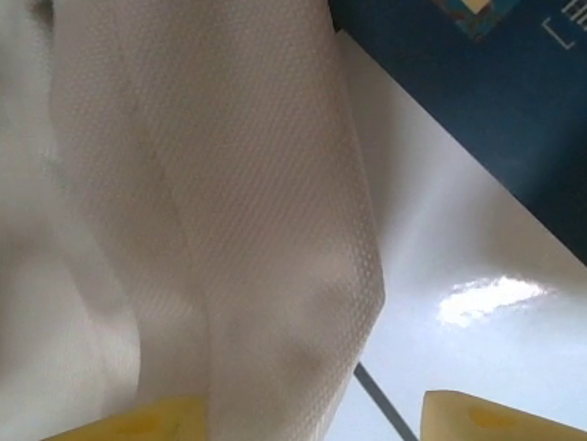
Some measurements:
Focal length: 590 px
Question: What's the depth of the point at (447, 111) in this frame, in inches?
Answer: Looks like 3.2 in.

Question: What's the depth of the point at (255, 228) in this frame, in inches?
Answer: Looks like 3.4 in.

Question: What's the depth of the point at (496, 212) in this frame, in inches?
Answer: Looks like 3.8 in.

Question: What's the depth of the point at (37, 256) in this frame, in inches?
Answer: Looks like 5.2 in.

